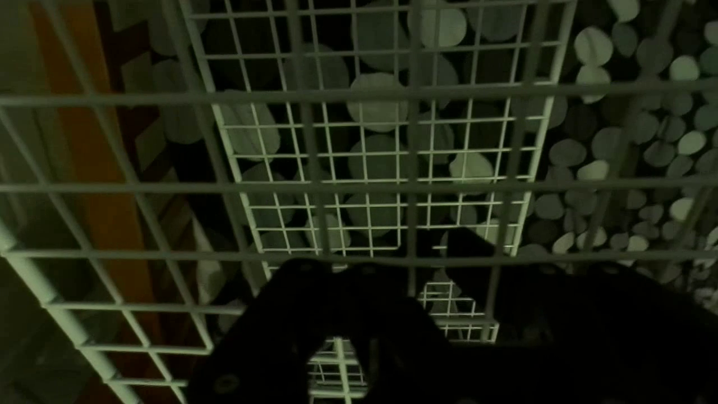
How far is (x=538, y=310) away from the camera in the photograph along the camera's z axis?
0.409 feet

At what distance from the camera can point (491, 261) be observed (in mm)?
149

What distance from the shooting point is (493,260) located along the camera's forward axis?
149mm
